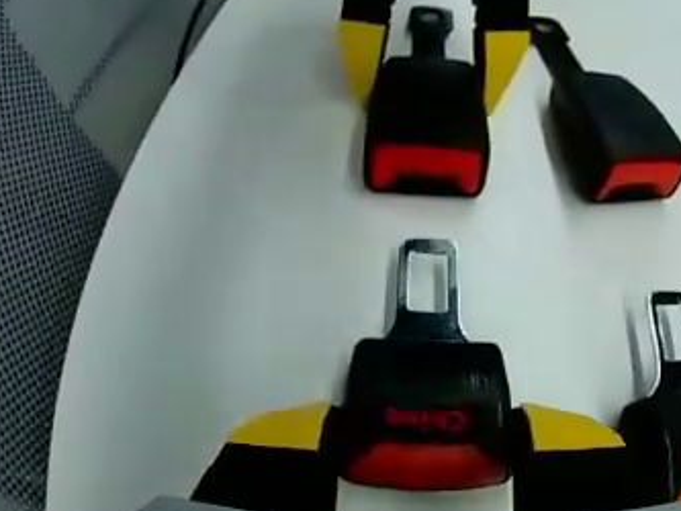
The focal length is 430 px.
| sensor-to-surface at <195, 340> distance (inches) | 6.4 |
| sensor-to-surface at <405, 391> distance (inches) | 4.6 |
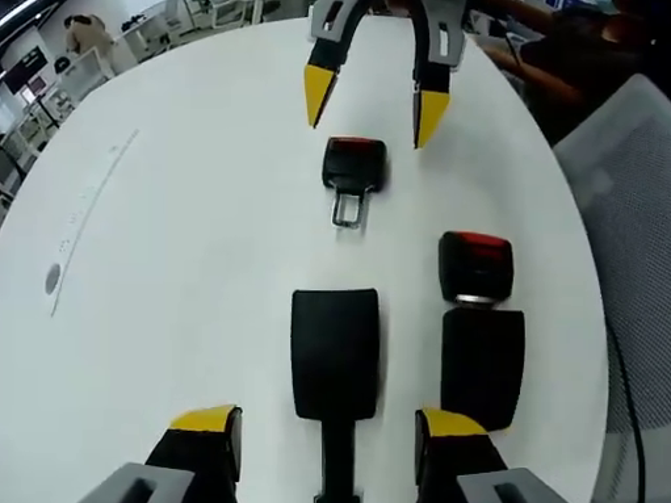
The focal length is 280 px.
| sensor-to-surface at <180, 360> distance (inches) | 6.8 |
| sensor-to-surface at <301, 188> distance (inches) | 9.1 |
